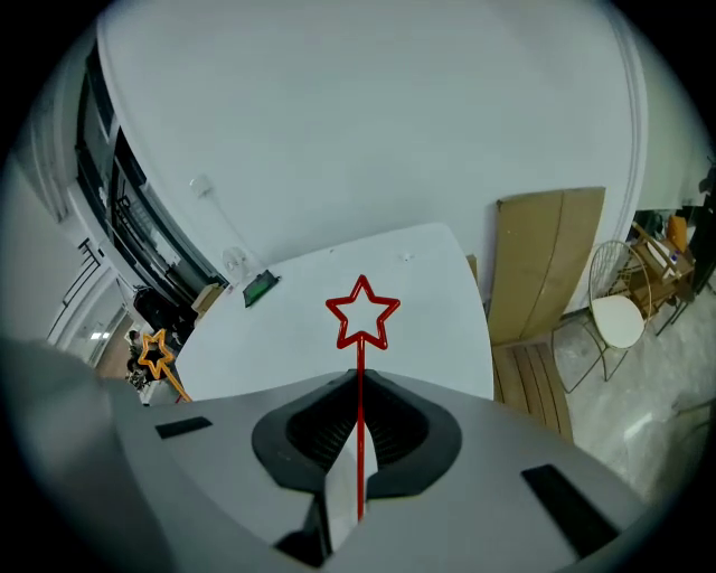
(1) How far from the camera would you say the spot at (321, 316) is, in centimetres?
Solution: That's 32.3 centimetres.
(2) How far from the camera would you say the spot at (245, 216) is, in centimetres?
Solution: That's 62.2 centimetres.
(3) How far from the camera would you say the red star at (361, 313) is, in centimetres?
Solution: That's 28.2 centimetres.
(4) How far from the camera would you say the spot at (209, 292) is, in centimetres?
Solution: That's 85.2 centimetres.
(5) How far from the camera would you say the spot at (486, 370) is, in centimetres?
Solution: That's 14.8 centimetres.
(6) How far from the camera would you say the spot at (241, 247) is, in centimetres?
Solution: That's 74.7 centimetres.
